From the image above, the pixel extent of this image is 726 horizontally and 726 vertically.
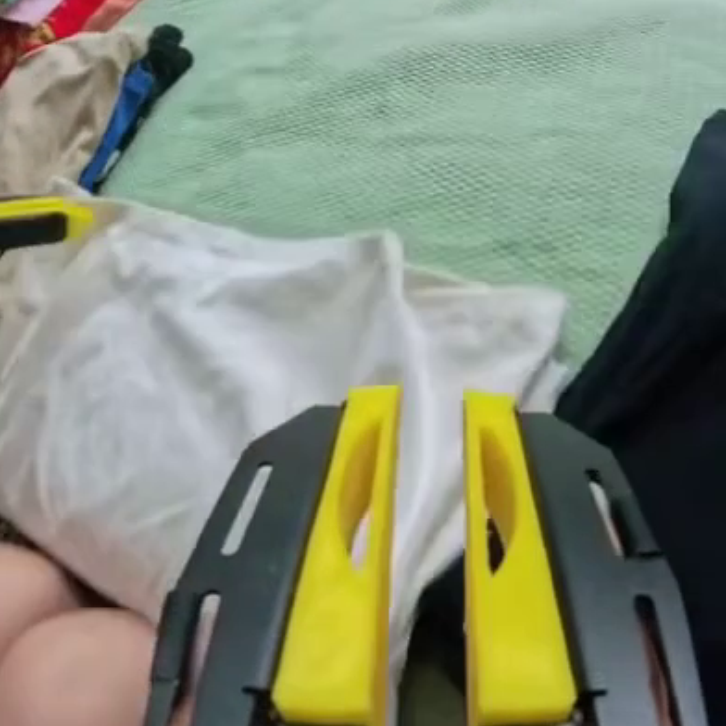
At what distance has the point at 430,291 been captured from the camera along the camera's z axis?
0.325 meters

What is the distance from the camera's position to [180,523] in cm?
31.3

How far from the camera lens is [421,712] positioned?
23.0cm

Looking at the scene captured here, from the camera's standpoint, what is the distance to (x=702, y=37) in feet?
1.214

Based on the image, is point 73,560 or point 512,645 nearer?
point 512,645

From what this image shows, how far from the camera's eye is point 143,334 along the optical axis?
1.307 feet

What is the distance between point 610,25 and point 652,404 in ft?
1.365

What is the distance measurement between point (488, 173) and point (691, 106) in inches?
7.12

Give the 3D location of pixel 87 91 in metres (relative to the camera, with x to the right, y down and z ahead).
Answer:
(-0.294, -0.284, 0.472)

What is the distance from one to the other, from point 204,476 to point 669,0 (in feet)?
2.056

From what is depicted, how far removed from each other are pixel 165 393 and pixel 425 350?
19.1 cm

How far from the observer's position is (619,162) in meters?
0.324

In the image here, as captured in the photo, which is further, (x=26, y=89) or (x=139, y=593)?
(x=26, y=89)

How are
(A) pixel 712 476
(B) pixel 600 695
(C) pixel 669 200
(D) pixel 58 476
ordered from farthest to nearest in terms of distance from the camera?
(D) pixel 58 476 → (C) pixel 669 200 → (A) pixel 712 476 → (B) pixel 600 695

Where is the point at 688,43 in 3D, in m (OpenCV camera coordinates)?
(0.287, -0.308, 0.370)

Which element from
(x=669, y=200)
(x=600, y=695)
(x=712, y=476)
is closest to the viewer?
(x=600, y=695)

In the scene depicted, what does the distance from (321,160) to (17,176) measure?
1.134 feet

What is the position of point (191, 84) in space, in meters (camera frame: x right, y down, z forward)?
(-0.208, -0.327, 0.555)

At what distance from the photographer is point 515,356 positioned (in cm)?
28.3

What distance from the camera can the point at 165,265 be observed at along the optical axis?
0.423 metres

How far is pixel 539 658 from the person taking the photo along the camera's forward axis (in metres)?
0.059

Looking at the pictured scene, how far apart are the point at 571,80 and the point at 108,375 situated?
1.481ft

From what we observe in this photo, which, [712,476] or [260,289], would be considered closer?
[712,476]
